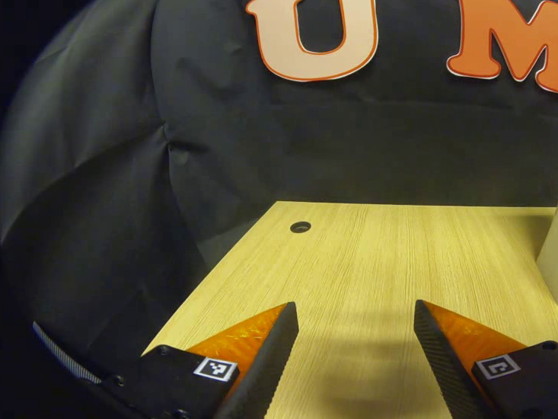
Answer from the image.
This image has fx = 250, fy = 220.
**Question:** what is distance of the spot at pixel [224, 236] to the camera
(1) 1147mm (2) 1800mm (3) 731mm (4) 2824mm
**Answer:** (3)

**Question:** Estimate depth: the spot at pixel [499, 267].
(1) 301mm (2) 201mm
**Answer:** (1)

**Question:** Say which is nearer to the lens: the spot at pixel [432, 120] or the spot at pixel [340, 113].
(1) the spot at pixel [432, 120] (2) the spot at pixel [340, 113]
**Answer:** (1)

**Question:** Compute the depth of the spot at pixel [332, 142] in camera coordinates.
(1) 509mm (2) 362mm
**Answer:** (1)

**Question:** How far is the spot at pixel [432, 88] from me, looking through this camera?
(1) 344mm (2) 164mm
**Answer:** (1)

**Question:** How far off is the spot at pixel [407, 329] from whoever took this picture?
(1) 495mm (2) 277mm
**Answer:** (2)

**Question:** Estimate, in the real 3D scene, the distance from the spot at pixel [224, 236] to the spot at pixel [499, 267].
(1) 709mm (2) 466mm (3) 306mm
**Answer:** (1)

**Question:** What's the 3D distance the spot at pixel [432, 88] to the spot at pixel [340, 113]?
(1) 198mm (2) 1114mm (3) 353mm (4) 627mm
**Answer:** (1)

